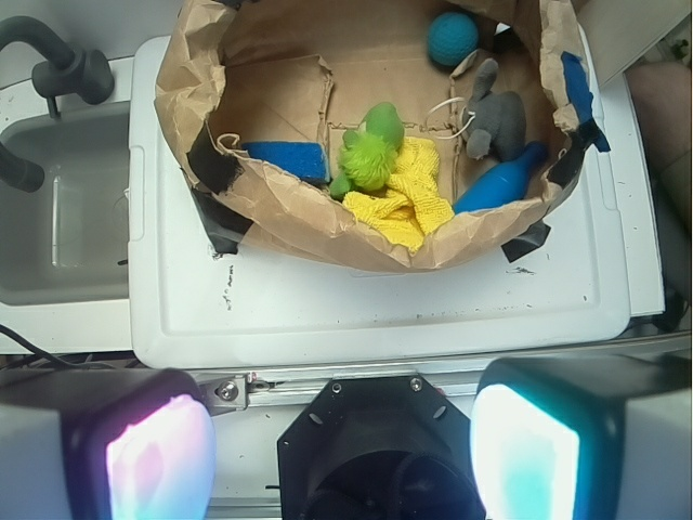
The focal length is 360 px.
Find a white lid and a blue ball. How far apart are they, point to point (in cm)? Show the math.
White lid: at (378, 310), depth: about 28.7 cm
Blue ball: at (453, 40), depth: about 26.4 cm
Offset across the image: about 21.6 cm
Depth offset = 28.7 - 26.4 = 2.3 cm
Straight-line distance = sqrt(offset across the image^2 + depth offset^2) = sqrt(21.6^2 + 2.3^2) = 21.7 cm
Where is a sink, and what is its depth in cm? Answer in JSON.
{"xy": [59, 212], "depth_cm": 38.3}
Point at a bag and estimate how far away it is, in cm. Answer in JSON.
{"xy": [282, 212], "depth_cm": 17.3}
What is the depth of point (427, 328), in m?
0.284
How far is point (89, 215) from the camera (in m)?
0.381
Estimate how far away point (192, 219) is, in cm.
30.0
